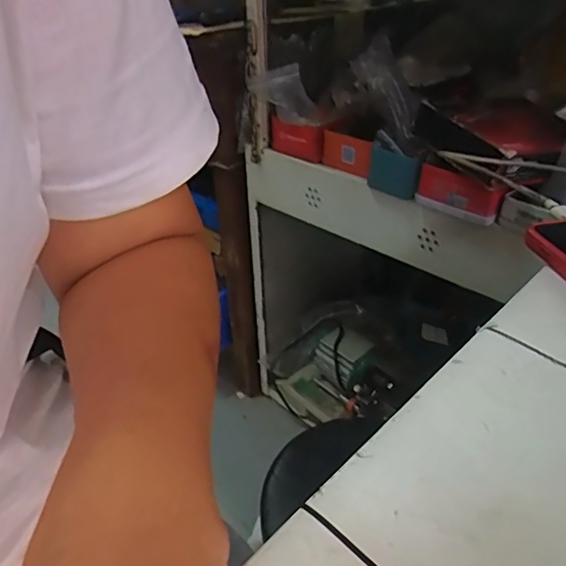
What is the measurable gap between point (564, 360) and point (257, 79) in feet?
2.166

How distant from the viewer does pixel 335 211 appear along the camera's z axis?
0.755 metres

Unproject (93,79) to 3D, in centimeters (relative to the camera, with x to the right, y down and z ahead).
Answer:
(-7.1, -7.7, 19.0)

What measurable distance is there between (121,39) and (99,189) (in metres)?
0.062

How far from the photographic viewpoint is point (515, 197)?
21.87 inches

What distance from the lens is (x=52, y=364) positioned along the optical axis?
1.105 ft

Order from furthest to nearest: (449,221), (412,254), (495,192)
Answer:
(412,254) > (449,221) > (495,192)

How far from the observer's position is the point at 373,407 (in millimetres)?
918

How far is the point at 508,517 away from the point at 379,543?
42 millimetres

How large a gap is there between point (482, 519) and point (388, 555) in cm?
3.3

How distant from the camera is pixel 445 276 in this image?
0.674 m

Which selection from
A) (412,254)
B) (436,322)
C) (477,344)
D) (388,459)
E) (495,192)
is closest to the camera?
(388,459)

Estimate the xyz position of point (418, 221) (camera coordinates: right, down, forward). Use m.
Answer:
(0.177, -0.081, 0.662)

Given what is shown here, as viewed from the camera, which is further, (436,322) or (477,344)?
(436,322)

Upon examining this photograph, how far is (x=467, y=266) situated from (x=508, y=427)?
485 mm

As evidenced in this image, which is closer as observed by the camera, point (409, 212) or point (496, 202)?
point (496, 202)

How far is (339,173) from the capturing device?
2.379 ft

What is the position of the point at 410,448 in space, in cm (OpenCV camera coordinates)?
(4.5, 5.9, 17.9)

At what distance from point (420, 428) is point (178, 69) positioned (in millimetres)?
196

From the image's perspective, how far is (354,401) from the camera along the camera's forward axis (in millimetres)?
978

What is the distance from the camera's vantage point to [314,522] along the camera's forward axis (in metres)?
0.156

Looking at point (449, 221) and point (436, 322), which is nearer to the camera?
point (449, 221)

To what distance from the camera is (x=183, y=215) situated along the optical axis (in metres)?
0.276
